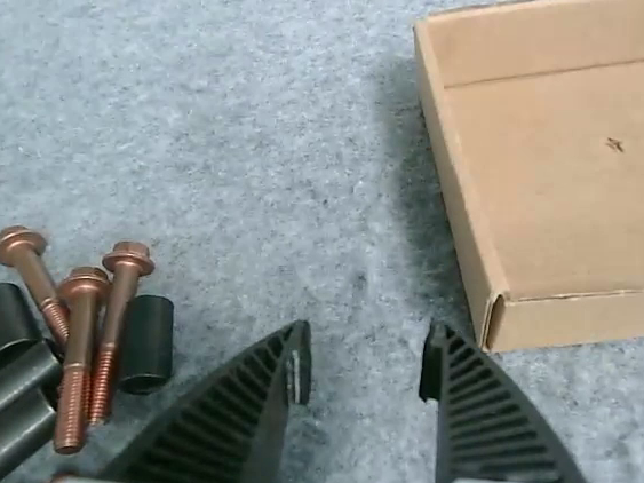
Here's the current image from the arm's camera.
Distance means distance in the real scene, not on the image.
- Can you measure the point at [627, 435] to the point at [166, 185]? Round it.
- about 22 cm
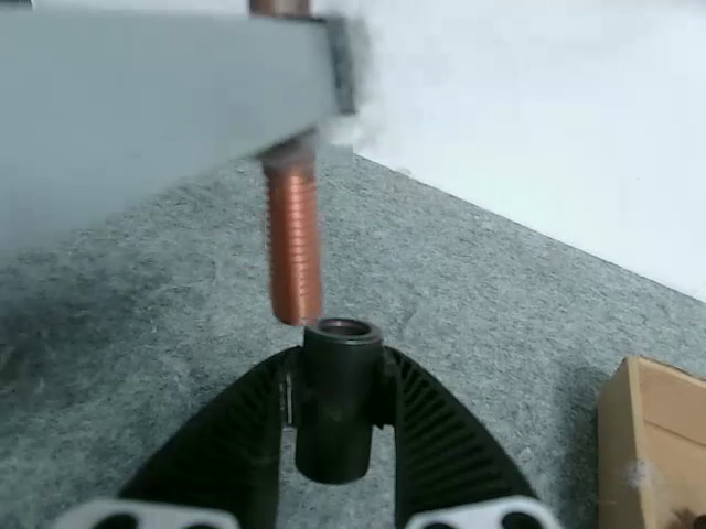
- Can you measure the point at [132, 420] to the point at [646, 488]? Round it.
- about 22 cm
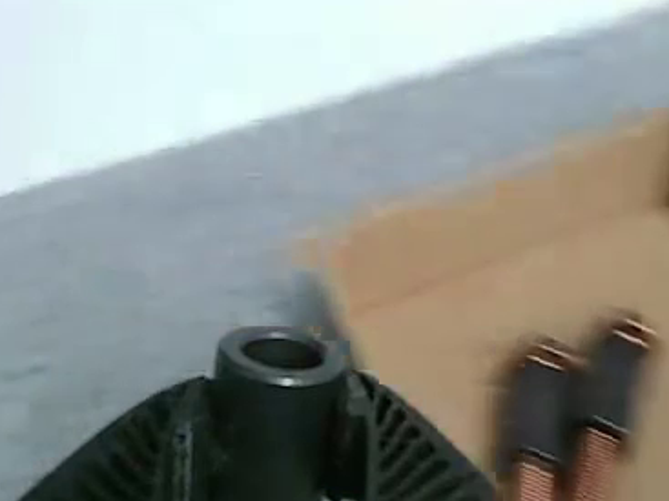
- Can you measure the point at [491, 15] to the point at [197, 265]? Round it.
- about 22 cm
